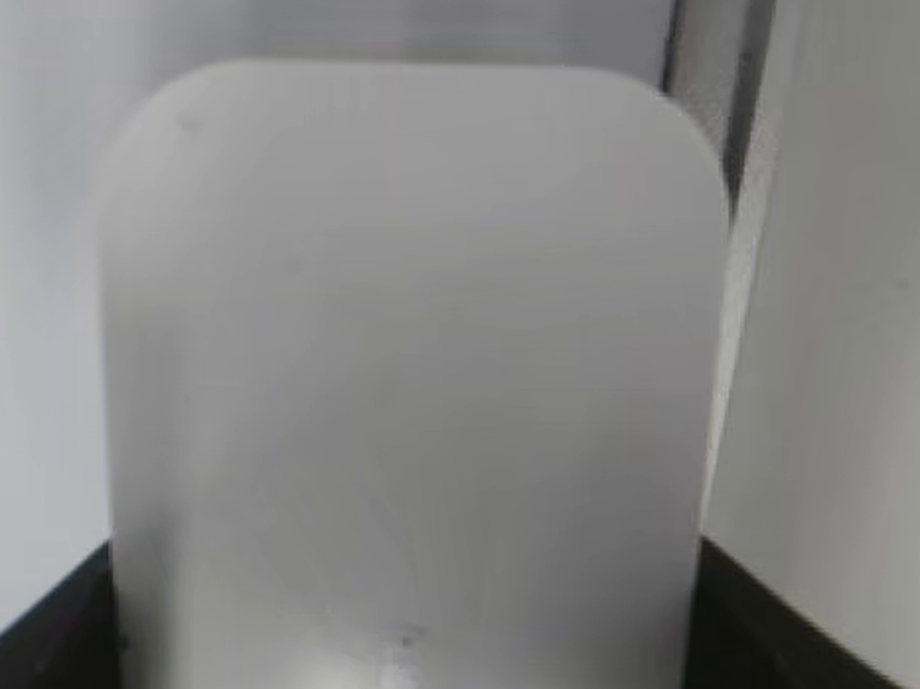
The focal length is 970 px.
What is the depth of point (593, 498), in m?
0.095
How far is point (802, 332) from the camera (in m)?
0.164
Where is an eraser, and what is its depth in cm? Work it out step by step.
Position in the image: (403, 411)
Opposite edges: (113, 483), (699, 483)
Size in pixels = 699 - 113 = 586 px
Physical size ≈ 5.8 cm
Distance from the camera = focal length × physical size / size in pixels = 970 × 5.8 / 586 = 9.6 cm
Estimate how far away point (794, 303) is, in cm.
16.2
